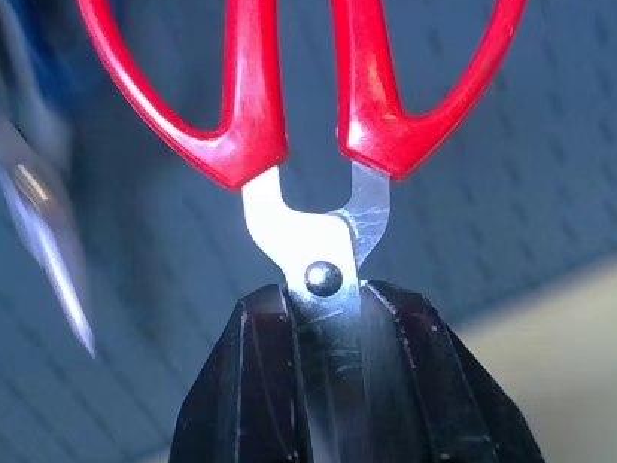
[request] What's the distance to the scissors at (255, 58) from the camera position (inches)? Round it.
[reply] 4 inches
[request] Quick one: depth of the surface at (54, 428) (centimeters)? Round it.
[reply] 31 centimeters
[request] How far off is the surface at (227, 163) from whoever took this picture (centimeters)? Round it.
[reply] 10 centimeters
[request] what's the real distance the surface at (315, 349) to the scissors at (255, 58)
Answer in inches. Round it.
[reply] 2 inches
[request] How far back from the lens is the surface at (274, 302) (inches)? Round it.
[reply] 4 inches
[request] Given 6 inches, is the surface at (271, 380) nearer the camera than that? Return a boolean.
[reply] True
